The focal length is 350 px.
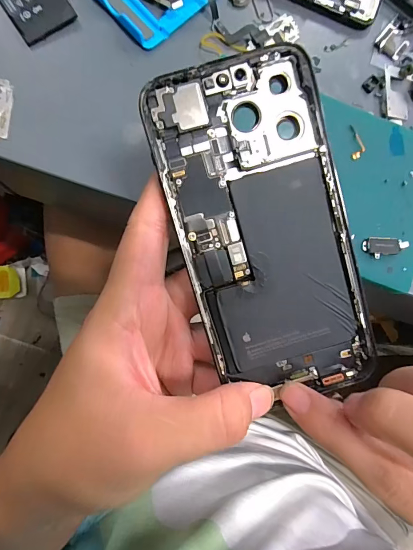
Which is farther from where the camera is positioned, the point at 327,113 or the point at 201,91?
the point at 327,113

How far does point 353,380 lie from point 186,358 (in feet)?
0.276

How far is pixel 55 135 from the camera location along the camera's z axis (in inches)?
8.99

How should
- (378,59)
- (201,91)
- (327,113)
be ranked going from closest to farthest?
(201,91)
(327,113)
(378,59)

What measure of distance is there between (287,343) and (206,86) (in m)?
0.122

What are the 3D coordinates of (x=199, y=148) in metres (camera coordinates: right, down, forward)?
(-0.003, -0.056, 0.156)

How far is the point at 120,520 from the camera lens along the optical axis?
268 millimetres

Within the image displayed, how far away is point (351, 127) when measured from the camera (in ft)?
0.761

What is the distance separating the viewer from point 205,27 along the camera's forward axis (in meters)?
0.246

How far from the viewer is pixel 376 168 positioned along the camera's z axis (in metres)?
0.232

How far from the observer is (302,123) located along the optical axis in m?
0.163

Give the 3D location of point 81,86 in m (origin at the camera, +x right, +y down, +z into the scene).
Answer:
(-0.082, -0.125, 0.234)

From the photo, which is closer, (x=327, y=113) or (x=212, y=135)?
(x=212, y=135)

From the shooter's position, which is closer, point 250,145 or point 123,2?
point 250,145

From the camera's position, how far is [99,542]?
251mm

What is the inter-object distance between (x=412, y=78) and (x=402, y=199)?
0.329 feet

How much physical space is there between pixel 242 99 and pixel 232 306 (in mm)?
94

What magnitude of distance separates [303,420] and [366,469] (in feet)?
0.097

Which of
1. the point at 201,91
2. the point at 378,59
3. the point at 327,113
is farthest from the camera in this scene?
the point at 378,59

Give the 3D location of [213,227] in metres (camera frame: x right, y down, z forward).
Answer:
(0.003, -0.022, 0.161)

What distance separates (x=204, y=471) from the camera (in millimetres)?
321

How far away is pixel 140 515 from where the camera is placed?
0.275 metres

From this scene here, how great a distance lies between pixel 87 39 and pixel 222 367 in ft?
0.756
